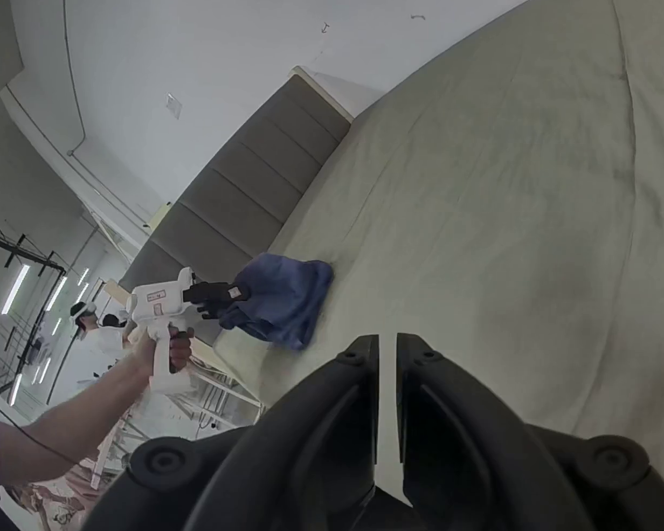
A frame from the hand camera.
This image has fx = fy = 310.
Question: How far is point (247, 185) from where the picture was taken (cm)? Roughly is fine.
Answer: Roughly 104 centimetres.

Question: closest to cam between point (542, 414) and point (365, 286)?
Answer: That's point (542, 414).

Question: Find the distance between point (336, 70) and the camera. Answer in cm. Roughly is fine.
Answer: Roughly 115 centimetres.

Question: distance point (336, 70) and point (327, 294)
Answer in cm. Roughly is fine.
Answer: 110 centimetres

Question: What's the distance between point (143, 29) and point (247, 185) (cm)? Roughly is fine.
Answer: Best guess: 156 centimetres.

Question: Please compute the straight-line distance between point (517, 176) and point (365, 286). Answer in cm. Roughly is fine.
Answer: Looks like 25 centimetres.

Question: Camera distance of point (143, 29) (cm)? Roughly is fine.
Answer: Close to 136 centimetres.

